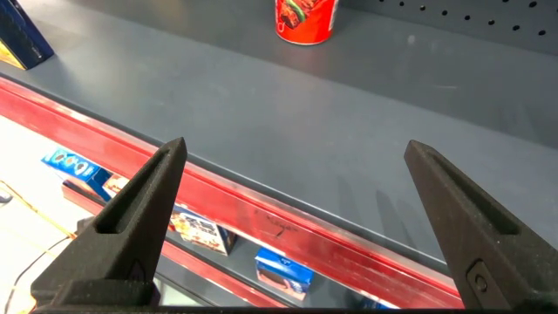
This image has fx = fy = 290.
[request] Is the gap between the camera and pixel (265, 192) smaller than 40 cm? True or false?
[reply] True.
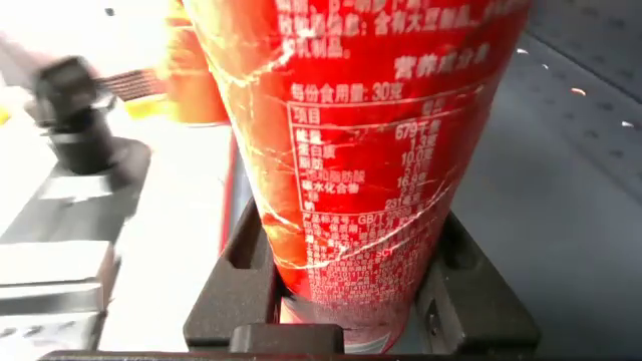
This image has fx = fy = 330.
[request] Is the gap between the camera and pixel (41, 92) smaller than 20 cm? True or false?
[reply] False.
